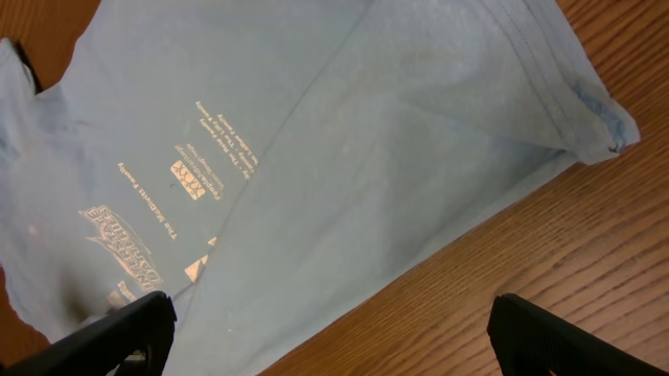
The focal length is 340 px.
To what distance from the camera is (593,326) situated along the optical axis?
0.236 meters

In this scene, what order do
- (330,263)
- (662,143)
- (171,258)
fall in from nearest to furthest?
(662,143), (330,263), (171,258)

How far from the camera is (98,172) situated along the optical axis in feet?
1.202

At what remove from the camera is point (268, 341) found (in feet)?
1.115

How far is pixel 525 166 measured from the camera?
0.744 feet

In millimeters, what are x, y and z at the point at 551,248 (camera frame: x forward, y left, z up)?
(234, -153, -43)

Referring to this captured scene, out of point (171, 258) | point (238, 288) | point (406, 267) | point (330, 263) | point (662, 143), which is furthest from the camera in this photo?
point (171, 258)

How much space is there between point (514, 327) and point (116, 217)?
40.5cm

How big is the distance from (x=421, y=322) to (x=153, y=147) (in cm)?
29.6

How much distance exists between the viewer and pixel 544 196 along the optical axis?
0.747ft

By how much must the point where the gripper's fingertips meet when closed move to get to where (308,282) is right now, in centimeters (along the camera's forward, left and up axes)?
(21.2, 2.0, -5.2)

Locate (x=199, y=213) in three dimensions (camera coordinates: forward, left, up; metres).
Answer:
(0.331, 0.129, -0.026)

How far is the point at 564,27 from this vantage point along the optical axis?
0.202m

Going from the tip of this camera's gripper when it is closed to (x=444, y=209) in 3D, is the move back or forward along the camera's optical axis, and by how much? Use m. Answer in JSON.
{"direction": "forward", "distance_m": 0.157}

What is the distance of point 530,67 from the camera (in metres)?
0.212

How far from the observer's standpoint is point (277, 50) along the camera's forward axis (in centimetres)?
26.6

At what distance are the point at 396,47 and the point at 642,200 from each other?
0.184 m

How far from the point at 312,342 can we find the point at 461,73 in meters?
0.266

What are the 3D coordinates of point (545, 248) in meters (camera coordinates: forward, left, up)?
(0.235, -0.149, -0.043)

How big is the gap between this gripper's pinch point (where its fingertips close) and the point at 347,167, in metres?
0.182

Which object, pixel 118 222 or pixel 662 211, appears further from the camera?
pixel 118 222

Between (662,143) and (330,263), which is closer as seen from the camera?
(662,143)

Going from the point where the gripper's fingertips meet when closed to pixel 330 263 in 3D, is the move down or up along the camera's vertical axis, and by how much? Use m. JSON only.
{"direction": "down", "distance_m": 0.032}

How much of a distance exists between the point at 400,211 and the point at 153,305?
0.669 ft

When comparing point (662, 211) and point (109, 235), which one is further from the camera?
point (109, 235)

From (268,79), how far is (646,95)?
9.86 inches

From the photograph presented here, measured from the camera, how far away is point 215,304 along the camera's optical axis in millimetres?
352
